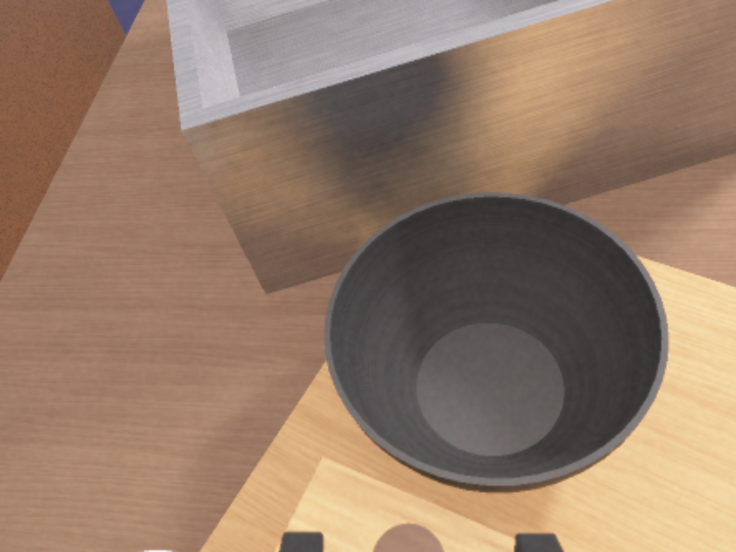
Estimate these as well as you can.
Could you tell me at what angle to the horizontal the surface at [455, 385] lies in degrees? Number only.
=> 0
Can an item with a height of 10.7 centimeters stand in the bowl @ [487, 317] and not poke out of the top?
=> No.
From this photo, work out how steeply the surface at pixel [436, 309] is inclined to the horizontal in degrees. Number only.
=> 53
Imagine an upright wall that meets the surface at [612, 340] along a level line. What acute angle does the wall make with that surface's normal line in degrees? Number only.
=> 61
